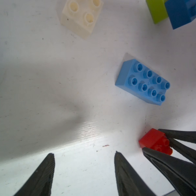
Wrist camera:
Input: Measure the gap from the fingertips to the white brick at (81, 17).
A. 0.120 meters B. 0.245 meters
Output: A.
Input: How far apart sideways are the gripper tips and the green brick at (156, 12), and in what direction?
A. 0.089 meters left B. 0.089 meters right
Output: B.
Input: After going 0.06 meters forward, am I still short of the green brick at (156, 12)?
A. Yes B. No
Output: A.
